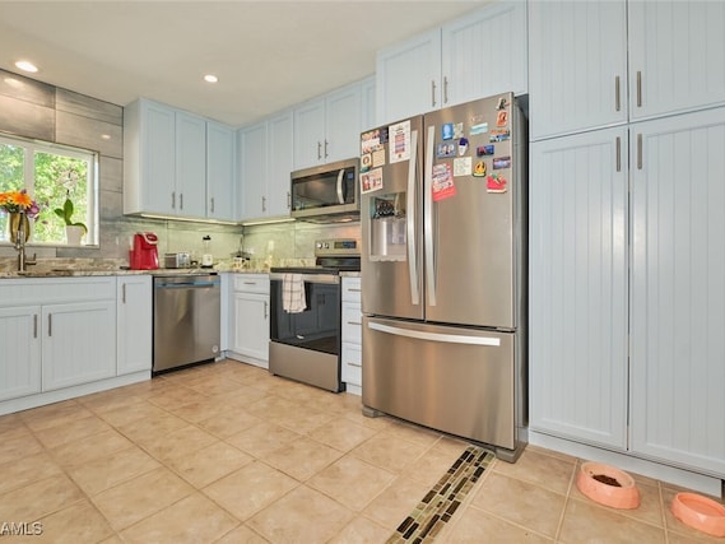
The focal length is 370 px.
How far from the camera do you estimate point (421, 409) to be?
213cm

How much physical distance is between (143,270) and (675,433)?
362 centimetres

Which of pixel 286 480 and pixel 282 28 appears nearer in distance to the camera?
pixel 286 480

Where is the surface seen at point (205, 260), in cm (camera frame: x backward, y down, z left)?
(-394, -12, 165)

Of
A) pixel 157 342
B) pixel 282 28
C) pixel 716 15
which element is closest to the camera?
pixel 716 15

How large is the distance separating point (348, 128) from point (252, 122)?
137cm

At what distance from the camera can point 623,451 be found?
172 centimetres

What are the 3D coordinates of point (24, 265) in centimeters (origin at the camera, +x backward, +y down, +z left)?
(-286, -5, 258)

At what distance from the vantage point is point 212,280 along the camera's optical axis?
11.7 ft

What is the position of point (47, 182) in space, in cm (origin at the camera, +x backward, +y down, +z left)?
(-319, -76, 269)

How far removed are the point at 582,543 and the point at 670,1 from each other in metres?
2.18

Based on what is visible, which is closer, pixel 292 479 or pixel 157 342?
pixel 292 479

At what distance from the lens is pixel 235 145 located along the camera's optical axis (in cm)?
414

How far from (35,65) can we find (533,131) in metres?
3.52

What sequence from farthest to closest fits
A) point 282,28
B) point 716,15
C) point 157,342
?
1. point 157,342
2. point 282,28
3. point 716,15

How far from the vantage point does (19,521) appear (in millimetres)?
1408

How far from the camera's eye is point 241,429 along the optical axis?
2186 mm

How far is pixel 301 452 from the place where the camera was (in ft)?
6.31

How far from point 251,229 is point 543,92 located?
136 inches

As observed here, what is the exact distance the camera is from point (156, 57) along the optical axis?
2.69 meters

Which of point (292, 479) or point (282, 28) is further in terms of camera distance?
point (282, 28)

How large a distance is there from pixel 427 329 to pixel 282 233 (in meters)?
2.48

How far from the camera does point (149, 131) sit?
3.41 m
